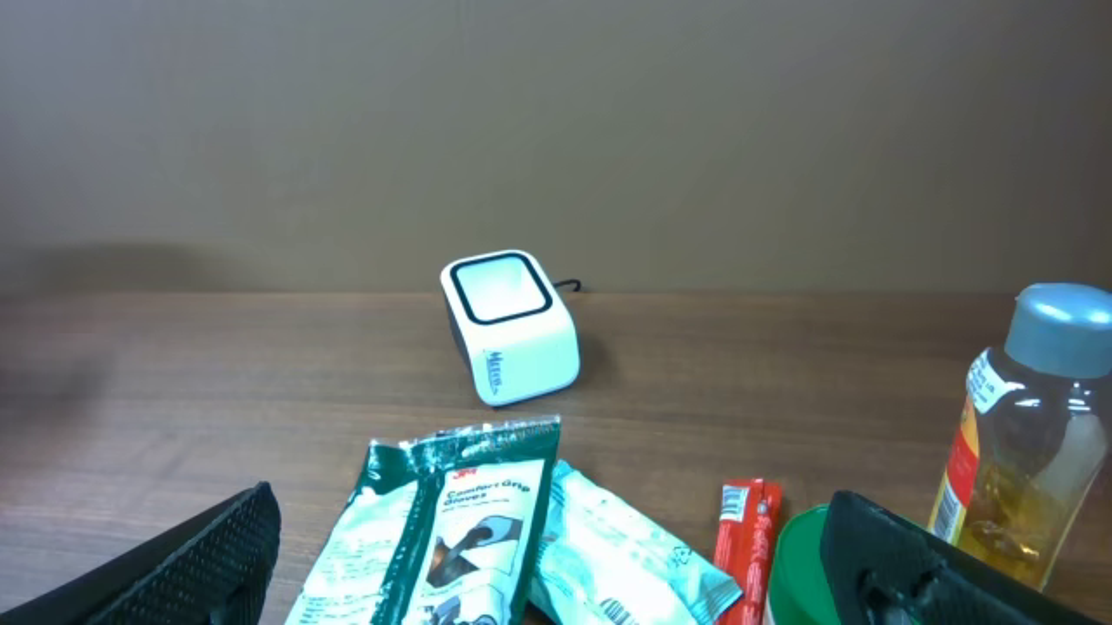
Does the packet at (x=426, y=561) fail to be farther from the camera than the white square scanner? yes
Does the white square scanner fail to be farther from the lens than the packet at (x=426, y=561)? no
